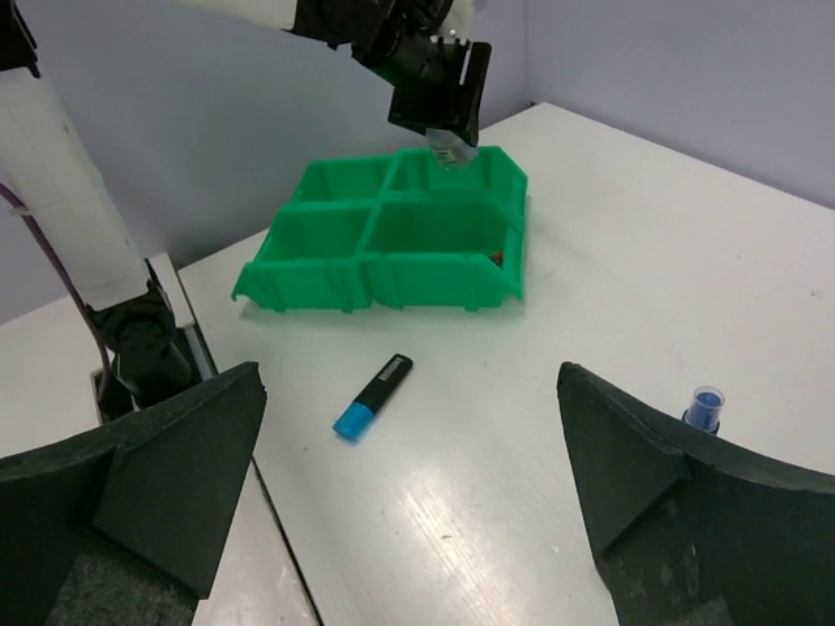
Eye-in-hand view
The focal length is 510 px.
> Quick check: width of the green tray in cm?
32.8 cm
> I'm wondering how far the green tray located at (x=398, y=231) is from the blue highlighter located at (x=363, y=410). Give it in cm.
25.0 cm
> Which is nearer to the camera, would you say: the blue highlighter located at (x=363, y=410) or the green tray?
the blue highlighter
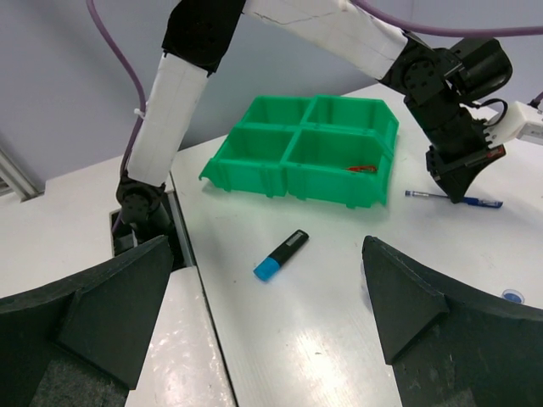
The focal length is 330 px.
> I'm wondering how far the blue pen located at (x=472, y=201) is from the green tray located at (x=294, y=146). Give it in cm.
30.7 cm
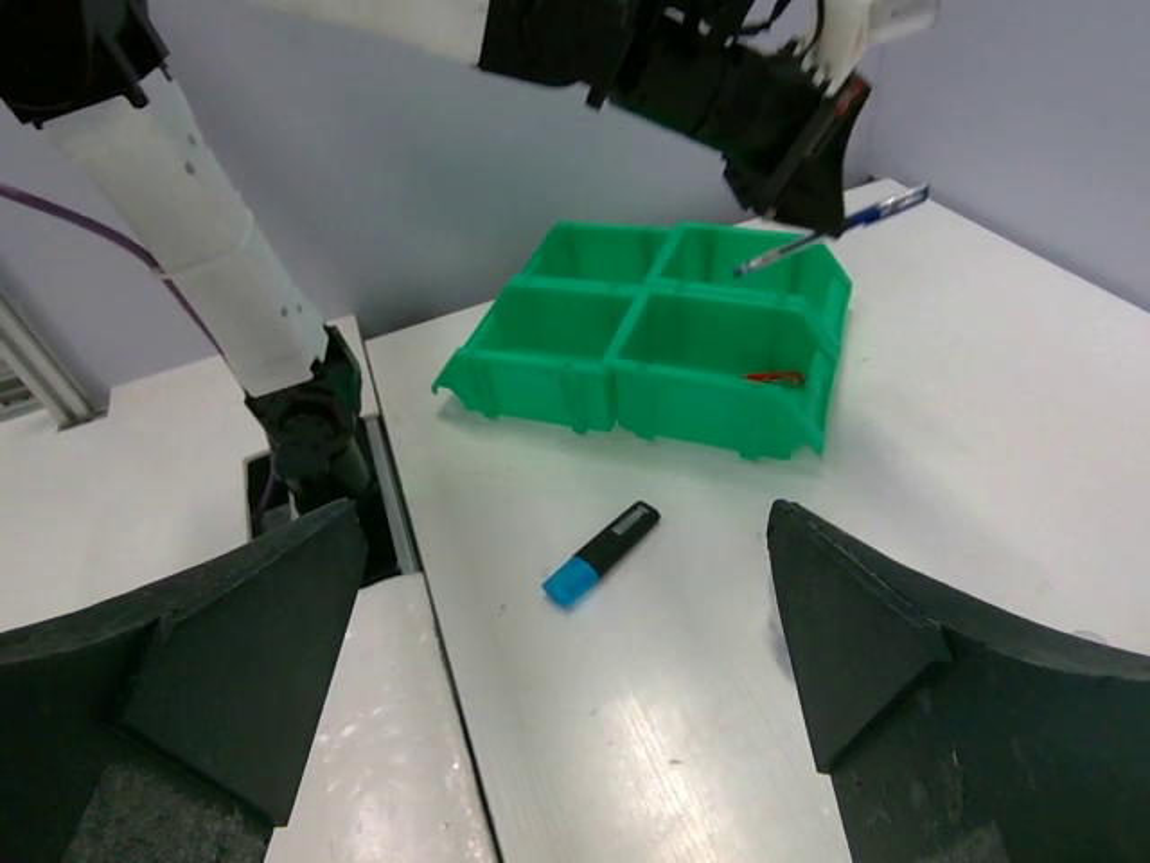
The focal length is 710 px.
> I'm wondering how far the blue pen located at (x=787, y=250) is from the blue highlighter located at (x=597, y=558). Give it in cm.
33.0 cm
